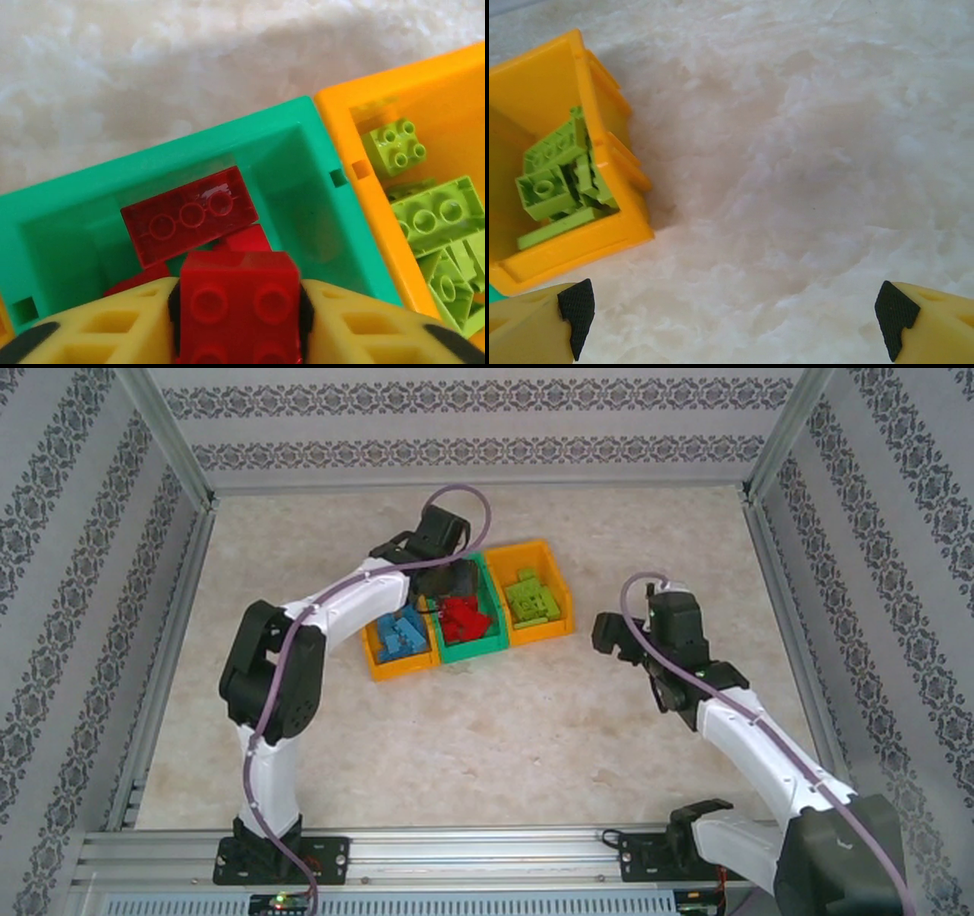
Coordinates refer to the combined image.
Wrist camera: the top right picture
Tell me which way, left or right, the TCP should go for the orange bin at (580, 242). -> left
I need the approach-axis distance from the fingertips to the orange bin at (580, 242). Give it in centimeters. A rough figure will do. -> 10
